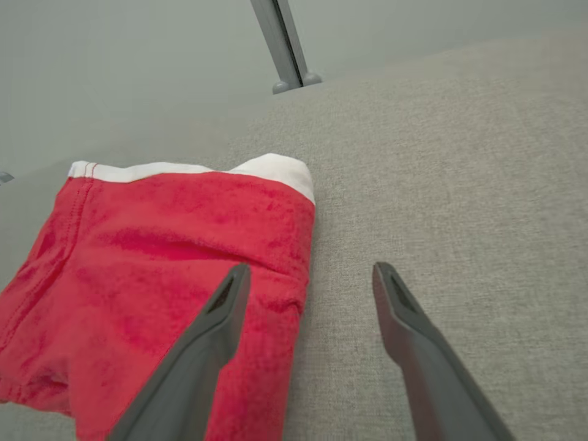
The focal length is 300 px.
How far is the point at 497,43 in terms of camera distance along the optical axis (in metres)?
0.293

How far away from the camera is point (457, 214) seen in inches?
6.91

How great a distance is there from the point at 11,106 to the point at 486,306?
111.2cm

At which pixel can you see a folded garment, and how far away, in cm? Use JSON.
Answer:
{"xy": [159, 288], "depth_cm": 14.9}

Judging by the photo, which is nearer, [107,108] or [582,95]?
[582,95]

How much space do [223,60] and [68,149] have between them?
0.560 meters

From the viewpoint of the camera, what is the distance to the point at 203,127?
0.364 m

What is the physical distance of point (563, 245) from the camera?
0.145 m

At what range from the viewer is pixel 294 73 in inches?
26.94

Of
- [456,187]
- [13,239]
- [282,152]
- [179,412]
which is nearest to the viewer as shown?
[179,412]

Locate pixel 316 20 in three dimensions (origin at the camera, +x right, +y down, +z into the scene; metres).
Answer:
(0.044, -0.378, 0.597)

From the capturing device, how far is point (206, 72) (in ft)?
2.281

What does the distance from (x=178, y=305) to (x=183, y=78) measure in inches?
27.50

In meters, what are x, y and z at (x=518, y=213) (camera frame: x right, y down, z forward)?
(0.126, -0.004, 0.164)

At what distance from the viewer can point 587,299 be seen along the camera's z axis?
12.7cm

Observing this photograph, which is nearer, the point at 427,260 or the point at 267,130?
the point at 427,260

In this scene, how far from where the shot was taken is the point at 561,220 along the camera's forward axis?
0.154m

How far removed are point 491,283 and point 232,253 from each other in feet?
0.432
